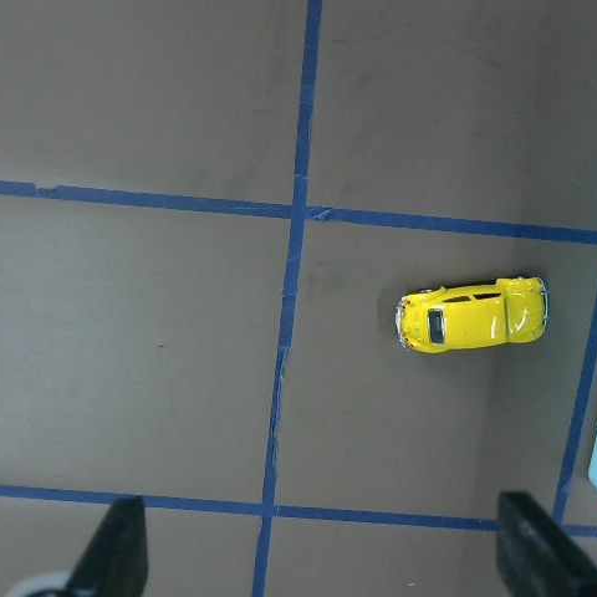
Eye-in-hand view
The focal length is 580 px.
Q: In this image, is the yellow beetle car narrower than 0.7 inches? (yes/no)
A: No.
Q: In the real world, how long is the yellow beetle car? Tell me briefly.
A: The longest measurement of the yellow beetle car is around 4.3 inches.
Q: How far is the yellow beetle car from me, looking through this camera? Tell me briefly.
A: Measured from the camera, the yellow beetle car is 16.2 inches away.
